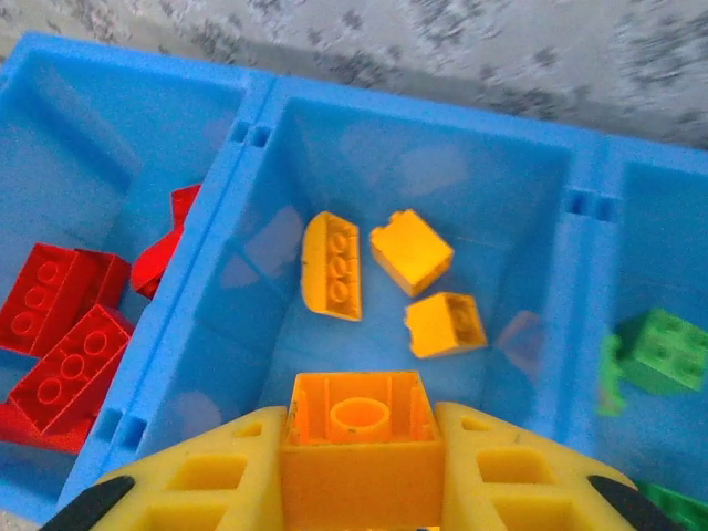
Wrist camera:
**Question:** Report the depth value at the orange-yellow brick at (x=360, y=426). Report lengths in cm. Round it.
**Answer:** 10 cm.

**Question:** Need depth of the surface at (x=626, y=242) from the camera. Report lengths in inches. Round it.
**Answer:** 9 in.

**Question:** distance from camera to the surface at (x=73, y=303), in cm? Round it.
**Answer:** 26 cm.

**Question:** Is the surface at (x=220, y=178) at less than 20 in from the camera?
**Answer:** Yes.

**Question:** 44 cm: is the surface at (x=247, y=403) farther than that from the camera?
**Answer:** No.

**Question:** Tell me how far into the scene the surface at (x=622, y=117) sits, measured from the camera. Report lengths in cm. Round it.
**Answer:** 26 cm.

